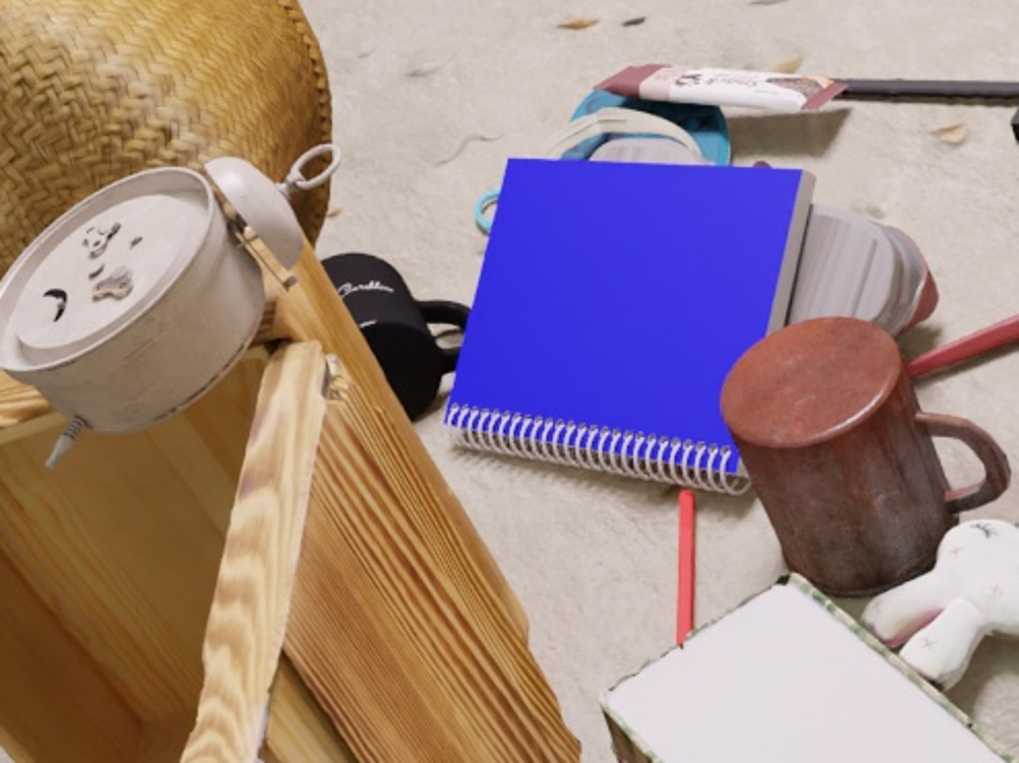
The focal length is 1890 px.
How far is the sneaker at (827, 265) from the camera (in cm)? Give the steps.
Edge pixels: (587, 153), (935, 287)
True span parallel to the image plane ≈ 20.8 cm
Apparent span = √((935 − 587)² + (287 − 153)²) = 373 px
Distance = focal length × true span ÷ apparent span = 1890 × 20.8 ÷ 373 = 105.4 cm
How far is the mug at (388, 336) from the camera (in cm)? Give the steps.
Edge pixels: (340, 253), (431, 413)
True span parallel to the image plane ≈ 11.0 cm
Apparent span = √((431 − 340)² + (413 − 253)²) = 184 px
Distance = focal length × true span ÷ apparent span = 1890 × 11.0 ÷ 184 = 113.0 cm
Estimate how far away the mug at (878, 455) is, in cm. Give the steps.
Edge pixels: (732, 368), (931, 567)
True span parallel to the image plane ≈ 13.3 cm
Apparent span = √((931 − 732)² + (567 − 368)²) = 281 px
Distance = focal length × true span ÷ apparent span = 1890 × 13.3 ÷ 281 = 89.5 cm
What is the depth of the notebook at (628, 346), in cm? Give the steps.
Edge pixels: (659, 163), (593, 471)
True span parallel to the image plane ≈ 17.2 cm
Apparent span = √((659 − 593)² + (471 − 163)²) = 315 px
Distance = focal length × true span ÷ apparent span = 1890 × 17.2 ÷ 315 = 103.2 cm
